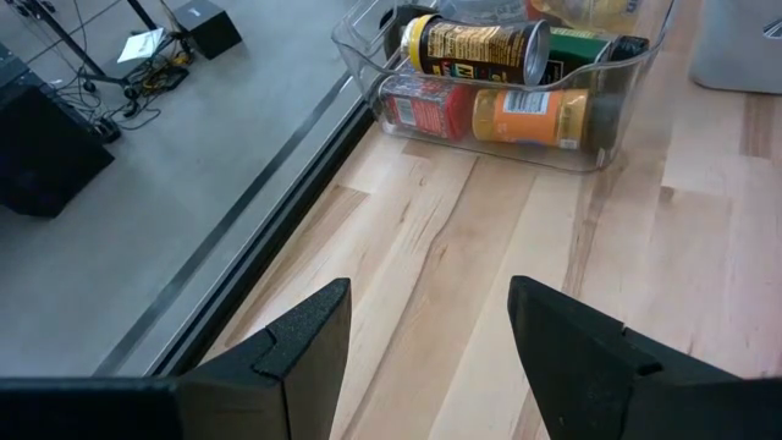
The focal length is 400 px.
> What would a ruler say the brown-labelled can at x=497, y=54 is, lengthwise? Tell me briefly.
The physical length of the brown-labelled can at x=497, y=54 comes to roughly 123 mm.
